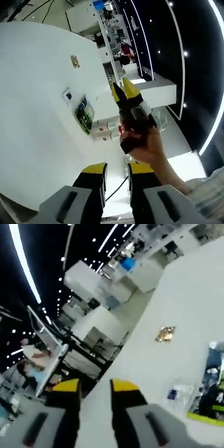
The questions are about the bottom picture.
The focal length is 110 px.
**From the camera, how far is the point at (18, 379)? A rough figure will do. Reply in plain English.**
Looks like 3.8 m.

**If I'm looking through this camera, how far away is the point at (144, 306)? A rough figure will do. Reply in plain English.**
That's 2.4 m.

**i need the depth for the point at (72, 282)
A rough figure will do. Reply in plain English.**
Its depth is about 3.9 m.

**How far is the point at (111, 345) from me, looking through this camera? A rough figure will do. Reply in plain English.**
I'd estimate 2.1 m.

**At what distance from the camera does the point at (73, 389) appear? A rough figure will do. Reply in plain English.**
Somewhere near 0.1 m.

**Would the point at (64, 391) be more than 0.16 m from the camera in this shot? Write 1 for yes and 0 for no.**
0

